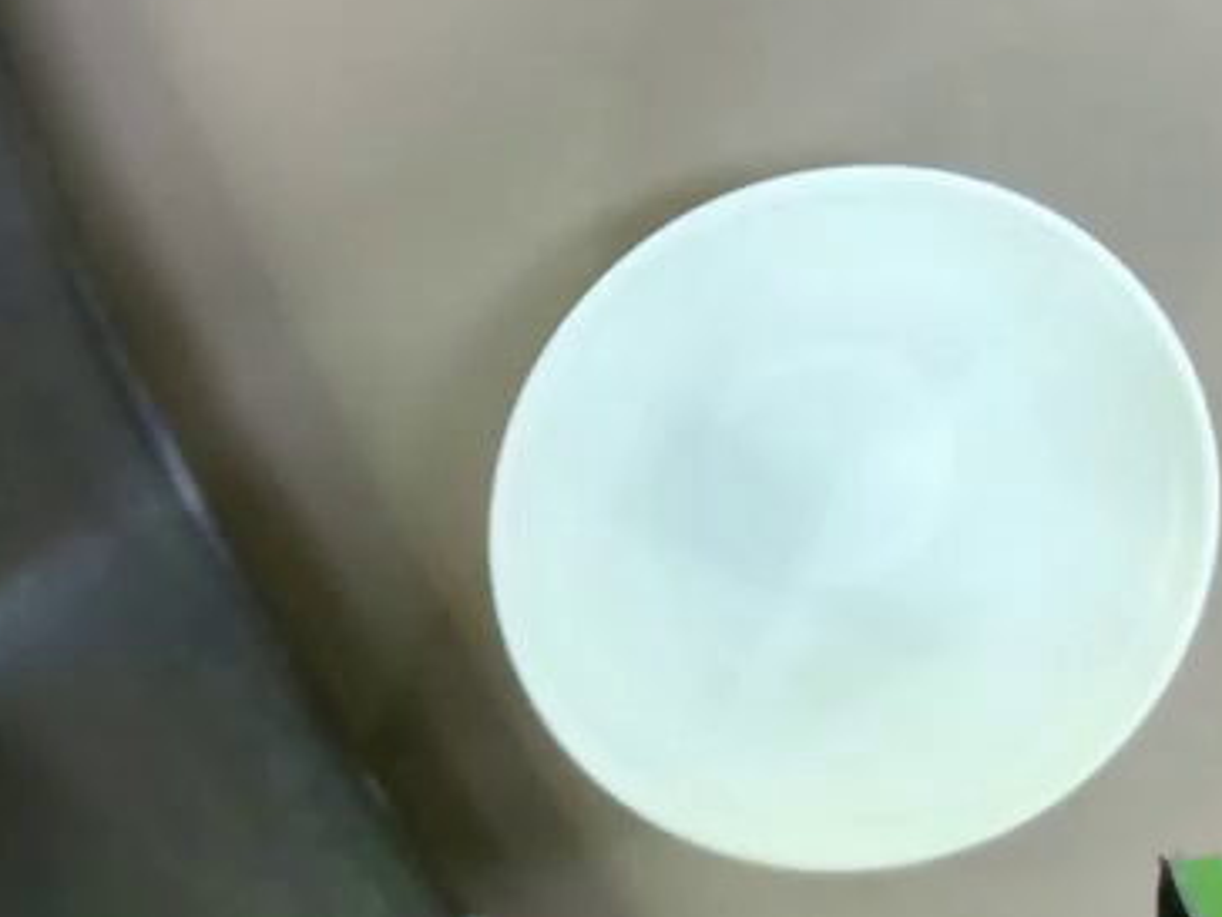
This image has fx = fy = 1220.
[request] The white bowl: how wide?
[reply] ~11.0 cm
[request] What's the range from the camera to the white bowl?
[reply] ~18.6 cm
